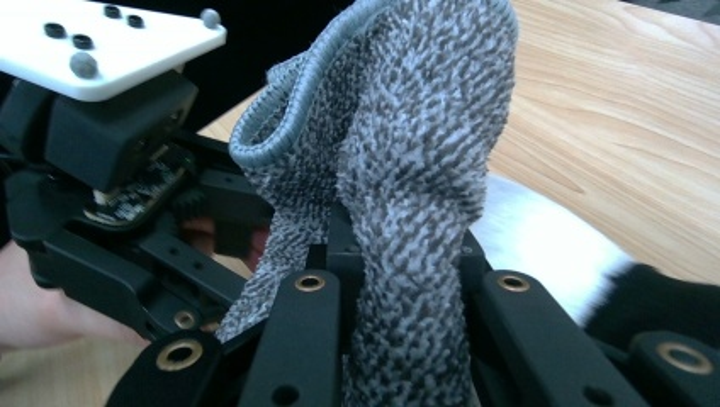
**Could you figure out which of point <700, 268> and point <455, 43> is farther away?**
point <700, 268>

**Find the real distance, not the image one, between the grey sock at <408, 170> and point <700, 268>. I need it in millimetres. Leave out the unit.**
215

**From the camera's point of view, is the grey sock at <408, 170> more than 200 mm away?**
no

